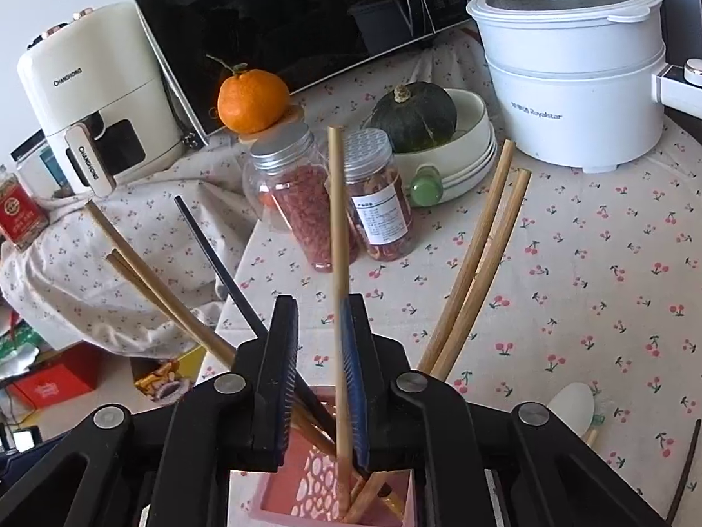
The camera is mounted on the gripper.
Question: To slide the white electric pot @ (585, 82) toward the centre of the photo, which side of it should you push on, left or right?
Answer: Right.

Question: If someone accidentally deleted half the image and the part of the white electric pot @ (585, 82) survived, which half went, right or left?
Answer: Left.

